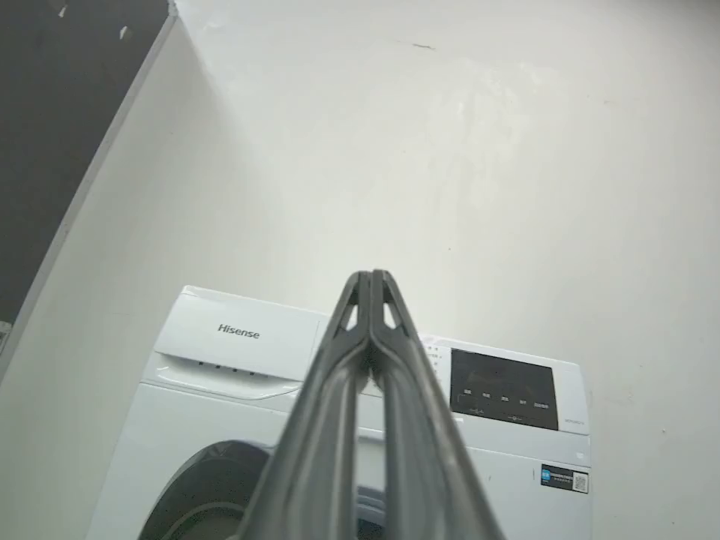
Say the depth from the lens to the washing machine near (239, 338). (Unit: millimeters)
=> about 504 mm
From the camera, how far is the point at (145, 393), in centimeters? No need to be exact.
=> about 47 cm
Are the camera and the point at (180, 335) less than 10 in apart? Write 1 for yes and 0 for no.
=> 0
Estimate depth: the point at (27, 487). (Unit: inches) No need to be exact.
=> about 35 in
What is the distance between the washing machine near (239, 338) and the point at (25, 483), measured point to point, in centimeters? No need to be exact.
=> about 89 cm
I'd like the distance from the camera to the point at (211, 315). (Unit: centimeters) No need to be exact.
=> about 52 cm
